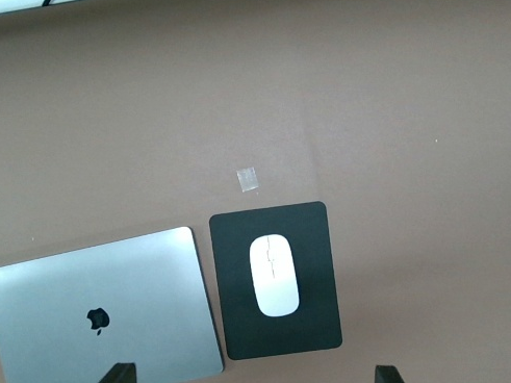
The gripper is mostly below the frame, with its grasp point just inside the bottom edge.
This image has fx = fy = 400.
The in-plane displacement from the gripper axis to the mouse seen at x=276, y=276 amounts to 0.002 m to the right and 0.044 m down.
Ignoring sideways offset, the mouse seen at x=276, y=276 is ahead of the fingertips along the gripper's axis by 0.378 m.
